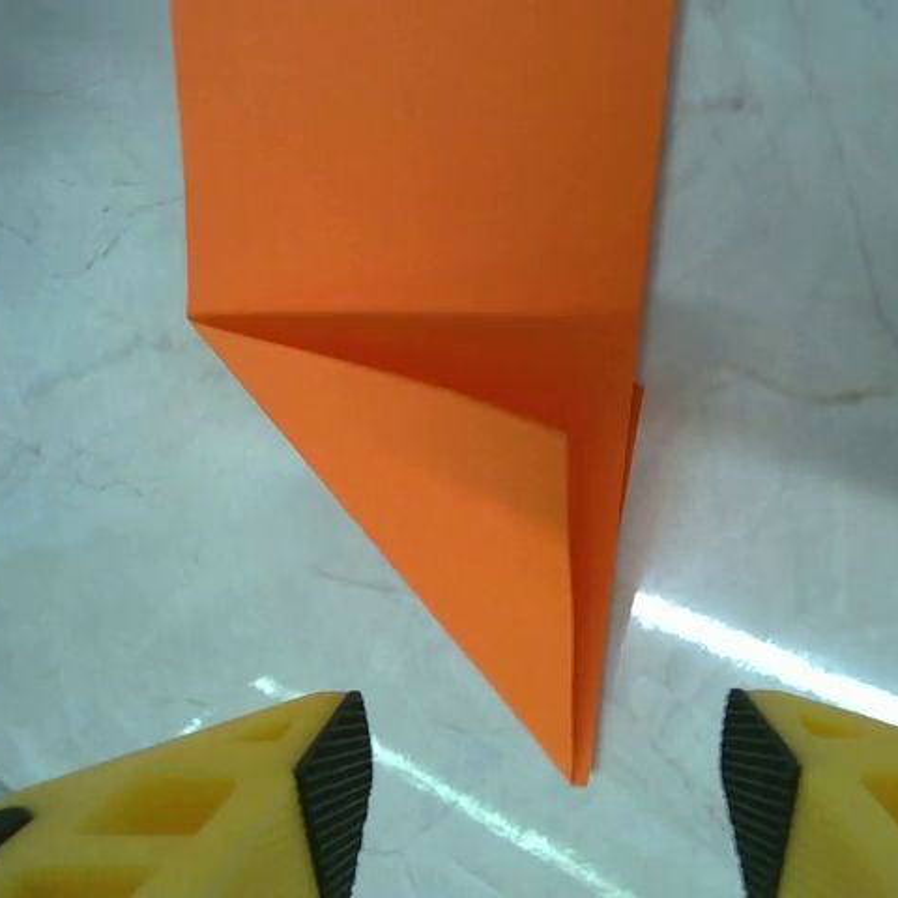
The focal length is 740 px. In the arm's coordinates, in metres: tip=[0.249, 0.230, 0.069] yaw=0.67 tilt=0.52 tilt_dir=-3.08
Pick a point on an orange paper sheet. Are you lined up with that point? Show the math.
Orange paper sheet: at (420, 176)
Where the gripper would land: (673, 579)
Error right in the image ~ -0.054 m
Error up in the image ~ 0.081 m
Image right, in the arm's axes = (cos(yaw), sin(yaw)) = (cos(0.67), sin(0.67)) = (0.784, 0.621)
Image up, in the arm's axes = (-sin(yaw), cos(yaw)) = (-0.621, 0.784)
Move = error right * image right + error up * image up = -0.054 * (0.784, 0.621) + 0.081 * (-0.621, 0.784) = (-0.093, 0.030) m
New position = tip + move = (0.249, 0.230) + (-0.093, 0.030) = (0.156, 0.260) m
Distance to move = sqrt((-0.093)**2 + 0.030**2) = 0.098 m
Lined up (within 0.02 m)? 0.098 >= 0.02, so no
